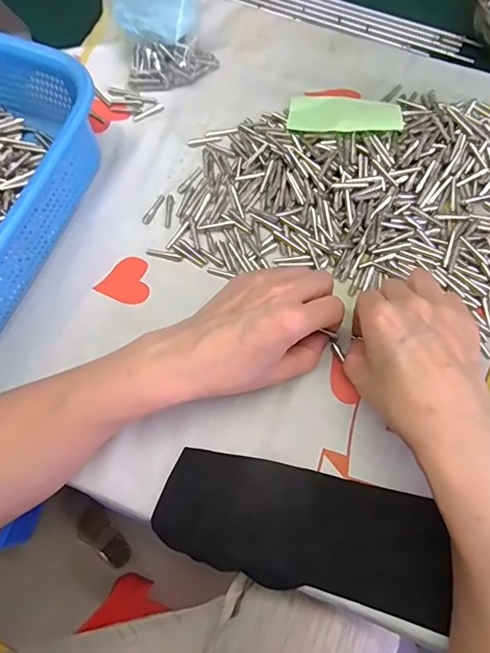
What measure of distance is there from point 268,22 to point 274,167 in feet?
0.572

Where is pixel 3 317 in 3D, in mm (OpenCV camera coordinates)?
(-176, -7, 340)

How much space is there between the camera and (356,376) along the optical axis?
0.274 metres

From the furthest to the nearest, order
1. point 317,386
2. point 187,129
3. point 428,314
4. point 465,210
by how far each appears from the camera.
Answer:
point 187,129
point 465,210
point 317,386
point 428,314

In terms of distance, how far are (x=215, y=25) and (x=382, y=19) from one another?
164 millimetres

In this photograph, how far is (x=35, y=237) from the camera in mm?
335

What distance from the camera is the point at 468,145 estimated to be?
0.347 meters

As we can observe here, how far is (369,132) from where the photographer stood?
0.347 meters

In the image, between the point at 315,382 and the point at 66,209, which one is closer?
the point at 315,382

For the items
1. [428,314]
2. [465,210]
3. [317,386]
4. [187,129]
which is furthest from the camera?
[187,129]

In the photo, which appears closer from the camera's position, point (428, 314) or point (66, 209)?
point (428, 314)

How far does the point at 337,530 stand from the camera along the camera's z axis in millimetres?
272

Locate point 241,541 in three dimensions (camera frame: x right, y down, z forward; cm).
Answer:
(-0.1, 13.3, 27.6)

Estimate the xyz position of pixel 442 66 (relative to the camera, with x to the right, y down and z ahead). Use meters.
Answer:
(0.178, -0.234, 0.379)

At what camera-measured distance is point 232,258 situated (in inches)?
13.61

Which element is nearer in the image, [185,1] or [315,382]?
[315,382]

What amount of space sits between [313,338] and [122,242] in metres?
0.172

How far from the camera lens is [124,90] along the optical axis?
0.416 m

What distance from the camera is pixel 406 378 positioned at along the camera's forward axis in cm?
22.8

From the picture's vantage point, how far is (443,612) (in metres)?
0.242

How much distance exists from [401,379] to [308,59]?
0.337 metres

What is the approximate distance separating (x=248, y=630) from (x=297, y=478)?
18.1cm

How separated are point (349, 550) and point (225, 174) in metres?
0.296
